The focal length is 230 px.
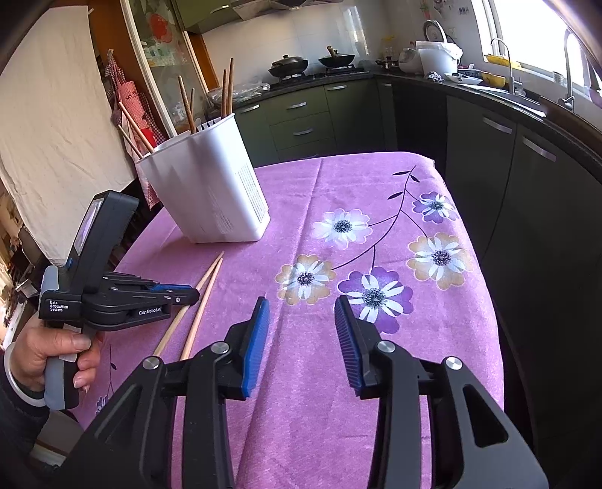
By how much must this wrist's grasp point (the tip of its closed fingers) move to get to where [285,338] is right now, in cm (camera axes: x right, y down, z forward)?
(-1.4, 4.3, 6.5)

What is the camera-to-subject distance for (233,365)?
0.075m

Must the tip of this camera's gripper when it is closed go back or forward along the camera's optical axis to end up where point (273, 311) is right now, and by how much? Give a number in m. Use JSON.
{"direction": "forward", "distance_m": 0.089}

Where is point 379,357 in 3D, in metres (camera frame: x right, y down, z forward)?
(0.029, 0.040, 0.075)

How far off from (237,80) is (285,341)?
224.5 centimetres

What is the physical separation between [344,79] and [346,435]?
181.4 cm

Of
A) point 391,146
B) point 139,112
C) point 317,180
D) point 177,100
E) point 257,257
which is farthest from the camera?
point 391,146

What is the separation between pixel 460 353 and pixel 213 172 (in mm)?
287

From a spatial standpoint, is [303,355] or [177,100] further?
[177,100]

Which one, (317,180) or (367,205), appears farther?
(317,180)

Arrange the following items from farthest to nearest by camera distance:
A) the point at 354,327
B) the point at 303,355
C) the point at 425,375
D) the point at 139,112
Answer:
the point at 139,112 → the point at 303,355 → the point at 354,327 → the point at 425,375

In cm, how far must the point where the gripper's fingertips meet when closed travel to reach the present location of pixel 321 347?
7.0

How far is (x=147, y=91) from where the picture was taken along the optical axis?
32.88 inches

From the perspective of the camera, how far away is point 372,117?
1.509 meters

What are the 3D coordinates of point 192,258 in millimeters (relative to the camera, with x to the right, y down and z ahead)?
(-157, 15, 316)

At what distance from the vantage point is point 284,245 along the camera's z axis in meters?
0.282

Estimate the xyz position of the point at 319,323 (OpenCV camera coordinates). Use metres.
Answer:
(0.018, 0.066, 0.196)

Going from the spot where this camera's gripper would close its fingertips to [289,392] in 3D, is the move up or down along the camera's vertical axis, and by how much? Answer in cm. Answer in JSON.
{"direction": "down", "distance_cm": 7.7}

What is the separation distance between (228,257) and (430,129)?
1.120 metres

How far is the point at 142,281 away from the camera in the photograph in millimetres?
212

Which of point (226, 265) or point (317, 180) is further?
point (317, 180)

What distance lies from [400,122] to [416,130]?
21.2cm

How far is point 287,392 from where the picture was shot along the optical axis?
15.7 cm

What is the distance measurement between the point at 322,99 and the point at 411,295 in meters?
1.671

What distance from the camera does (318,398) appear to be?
0.149 metres

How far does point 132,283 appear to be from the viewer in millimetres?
201

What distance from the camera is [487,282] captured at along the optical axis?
71.0 centimetres
